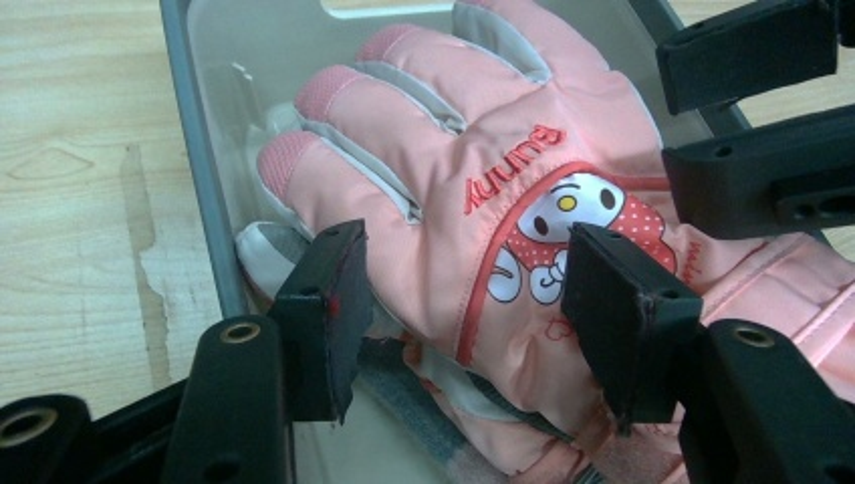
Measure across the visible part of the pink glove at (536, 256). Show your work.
True span ≈ 7.4 cm
Edge pixels: (451, 357), (651, 122)
Span in the image = √((651 - 451)² + (357 - 122)²) = 309 px
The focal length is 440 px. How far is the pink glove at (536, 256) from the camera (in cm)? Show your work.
Depth = focal length · true span / span in the image = 440 · 7.4 / 309 = 10.5 cm
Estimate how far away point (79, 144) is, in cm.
19.0
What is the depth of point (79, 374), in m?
0.158
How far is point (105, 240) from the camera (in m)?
0.178
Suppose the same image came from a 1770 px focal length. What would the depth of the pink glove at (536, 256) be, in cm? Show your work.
Depth = focal length · true span / span in the image = 1770 · 7.4 / 309 = 42.4 cm
